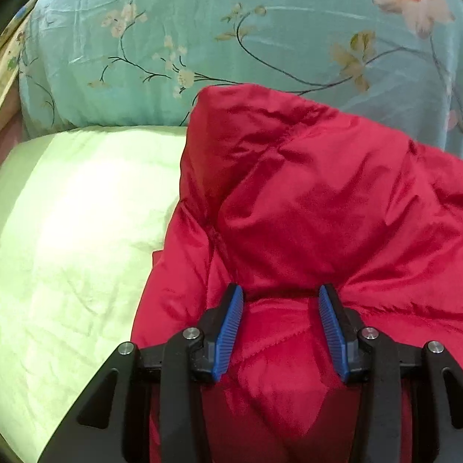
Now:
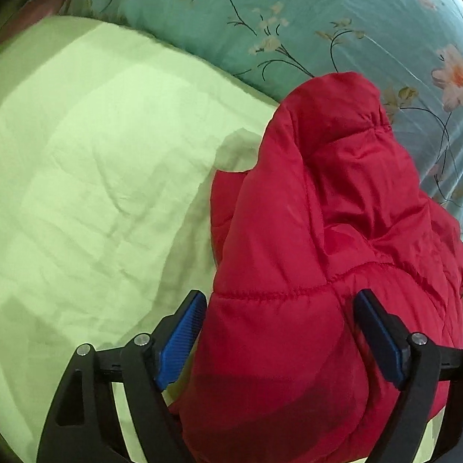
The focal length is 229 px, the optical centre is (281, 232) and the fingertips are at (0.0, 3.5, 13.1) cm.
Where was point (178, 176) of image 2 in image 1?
[129, 265]
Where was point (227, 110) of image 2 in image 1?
[170, 170]
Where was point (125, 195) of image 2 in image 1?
[90, 297]
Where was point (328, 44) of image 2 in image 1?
[236, 42]
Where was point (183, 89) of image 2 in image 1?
[126, 169]
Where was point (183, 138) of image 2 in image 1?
[128, 223]
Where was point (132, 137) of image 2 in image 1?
[87, 241]
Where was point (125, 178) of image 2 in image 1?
[87, 282]
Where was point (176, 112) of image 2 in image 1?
[119, 199]
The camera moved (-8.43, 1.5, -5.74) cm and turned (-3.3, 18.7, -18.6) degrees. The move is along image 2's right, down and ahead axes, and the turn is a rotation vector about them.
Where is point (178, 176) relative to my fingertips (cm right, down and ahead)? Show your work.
Same point in image 1: (129, 265)
Lens distortion: too large to triangulate
Estimated depth: about 16.3 cm
Right of the camera: about -8.1 cm
Down from the camera: about -4.4 cm
Offset = (right, down, depth) - fingertips = (-8.1, -4.4, 16.3) - (0.0, 3.5, 13.1) = (-8.1, -7.9, 3.2) cm
Between the fingers? no
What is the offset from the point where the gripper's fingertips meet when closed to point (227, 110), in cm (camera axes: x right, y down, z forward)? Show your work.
Same point in image 1: (170, 170)
Lens distortion: noticeable, but triangulation still works here
Without the rotation = (170, 170) rotated by (3.3, -18.7, 18.6) degrees = (91, 83)
Disparity in x = 91 - 227 = -136 px
Pixels from centre = 91 - 281 = -190 px
Depth = (focal length * move right - pixels from centre * move ahead) / disparity = (229 * (-8.43) - (-190) * (-5.74)) / (-136) = (-1930.47 - 1090.6) / (-136) = -3021.07 / (-136) = 22.2 cm
Right of the camera: about -6.0 cm
Down from the camera: about -13.5 cm
Offset = (right, down, depth) - fingertips = (-6.0, -13.5, 22.2) - (0.0, 3.5, 13.1) = (-6.0, -17.0, 9.1) cm
Between the fingers? no
